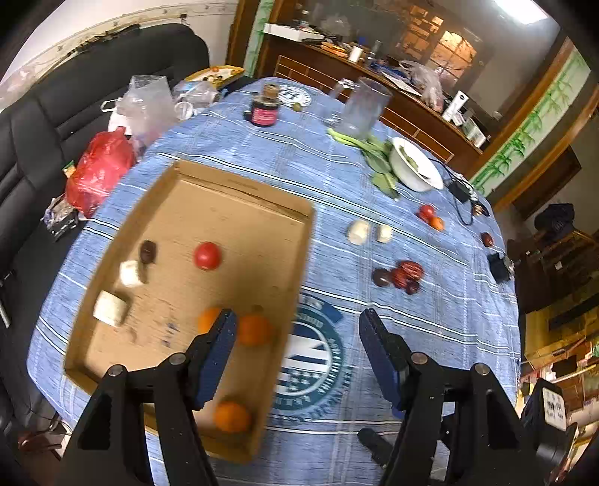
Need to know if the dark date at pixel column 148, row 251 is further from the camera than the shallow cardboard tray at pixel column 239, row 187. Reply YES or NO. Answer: NO
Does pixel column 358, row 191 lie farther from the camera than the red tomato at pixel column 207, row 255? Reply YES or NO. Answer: YES
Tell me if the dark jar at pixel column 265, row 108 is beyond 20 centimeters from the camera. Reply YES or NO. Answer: YES
